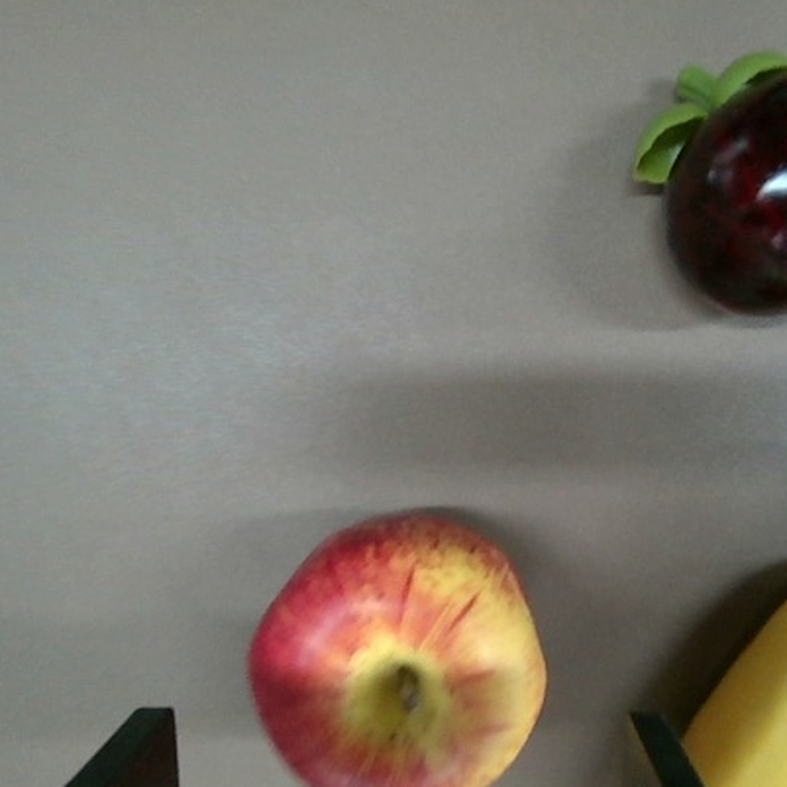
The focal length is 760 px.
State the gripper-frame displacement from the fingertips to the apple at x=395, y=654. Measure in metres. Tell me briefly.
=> The apple at x=395, y=654 is 0.002 m to the left, 0.017 m up and 0.014 m forward.
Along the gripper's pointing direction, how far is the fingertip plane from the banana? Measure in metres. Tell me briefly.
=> That'd be 0.038 m.
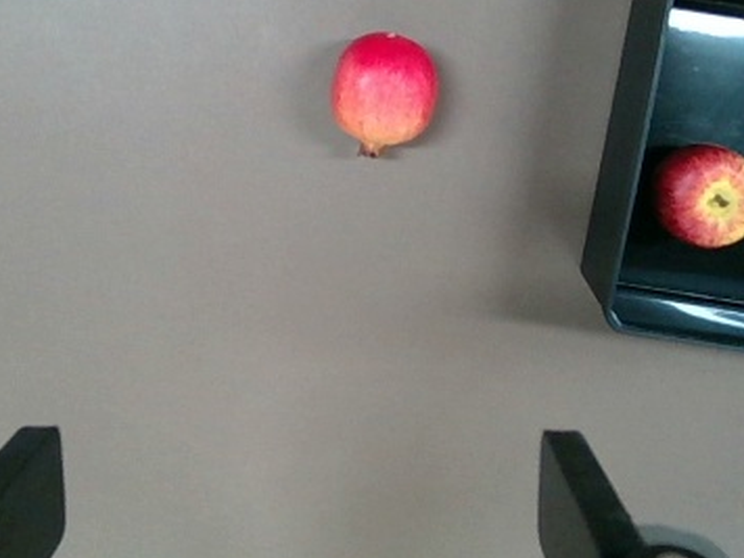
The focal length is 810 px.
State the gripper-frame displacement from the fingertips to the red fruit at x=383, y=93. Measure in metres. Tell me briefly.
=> The red fruit at x=383, y=93 is 0.031 m to the right, 0.077 m up and 0.387 m forward.
